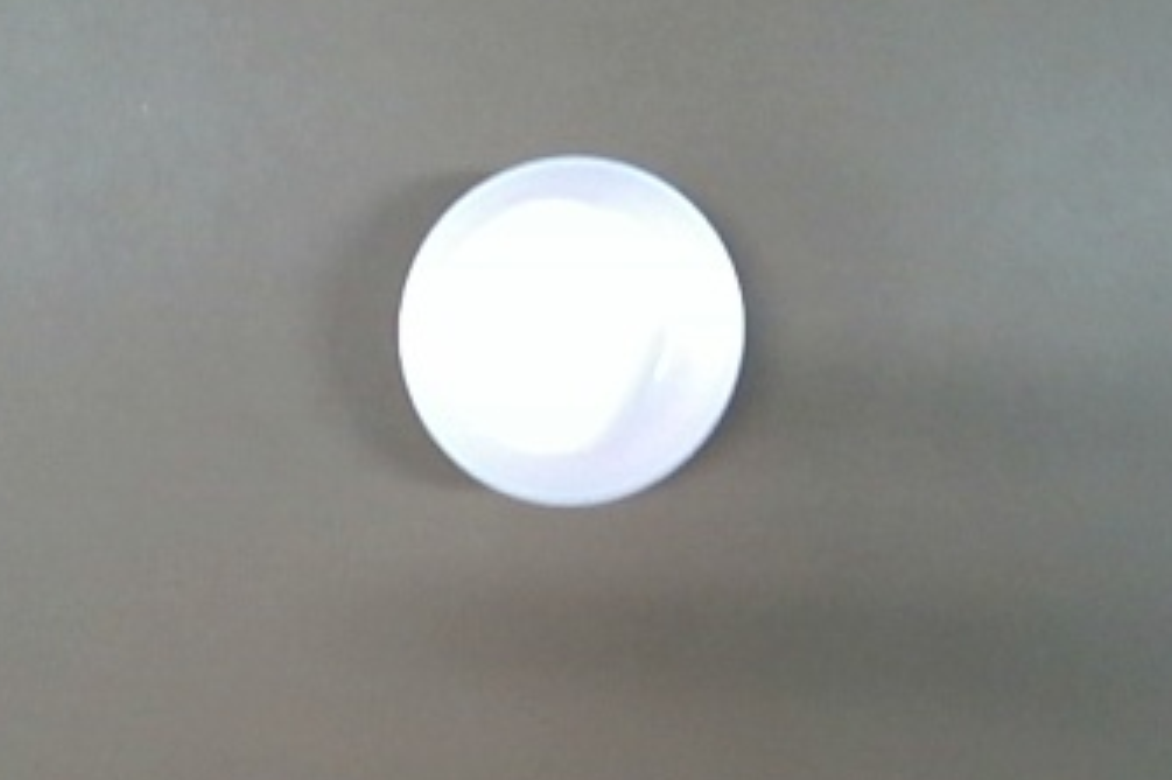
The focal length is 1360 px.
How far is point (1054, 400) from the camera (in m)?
0.517
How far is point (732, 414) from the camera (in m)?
0.518
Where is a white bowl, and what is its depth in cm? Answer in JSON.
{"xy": [575, 330], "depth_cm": 50.8}
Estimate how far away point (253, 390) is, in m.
0.516
